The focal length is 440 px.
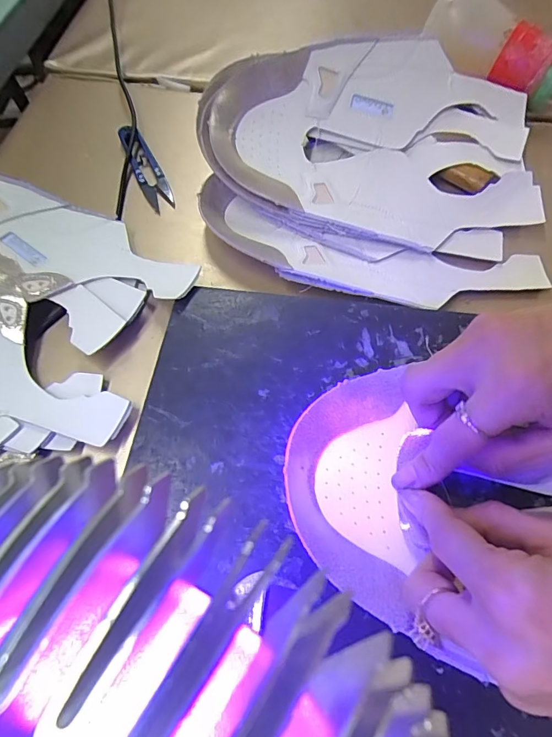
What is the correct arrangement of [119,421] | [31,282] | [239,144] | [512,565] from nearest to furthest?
[512,565]
[119,421]
[31,282]
[239,144]

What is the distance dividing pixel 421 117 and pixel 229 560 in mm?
359

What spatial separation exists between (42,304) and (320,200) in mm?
217

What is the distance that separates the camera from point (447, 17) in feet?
1.203

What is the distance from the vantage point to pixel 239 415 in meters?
0.252

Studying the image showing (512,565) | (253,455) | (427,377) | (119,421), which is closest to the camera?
(512,565)

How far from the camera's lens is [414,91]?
1.158ft

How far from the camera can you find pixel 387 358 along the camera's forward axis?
0.269 meters

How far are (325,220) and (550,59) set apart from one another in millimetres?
239

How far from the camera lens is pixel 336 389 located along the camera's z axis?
0.784ft

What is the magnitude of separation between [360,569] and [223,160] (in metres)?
0.288

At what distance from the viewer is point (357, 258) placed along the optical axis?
0.321 metres

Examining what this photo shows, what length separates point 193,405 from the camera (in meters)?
0.257

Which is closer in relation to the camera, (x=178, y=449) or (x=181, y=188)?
(x=178, y=449)

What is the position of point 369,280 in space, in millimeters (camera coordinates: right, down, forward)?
(67, -63, 312)

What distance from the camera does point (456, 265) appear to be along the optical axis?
1.064 ft

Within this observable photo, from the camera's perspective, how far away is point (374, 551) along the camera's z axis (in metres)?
0.215

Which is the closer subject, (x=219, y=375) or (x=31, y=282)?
(x=219, y=375)

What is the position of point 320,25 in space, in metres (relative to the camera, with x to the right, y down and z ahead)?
(0.079, -0.602, 0.766)

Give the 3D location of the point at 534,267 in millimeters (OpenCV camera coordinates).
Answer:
(189, -74, 320)

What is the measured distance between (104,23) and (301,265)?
0.384 m

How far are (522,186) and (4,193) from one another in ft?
1.293

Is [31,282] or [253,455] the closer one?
[253,455]
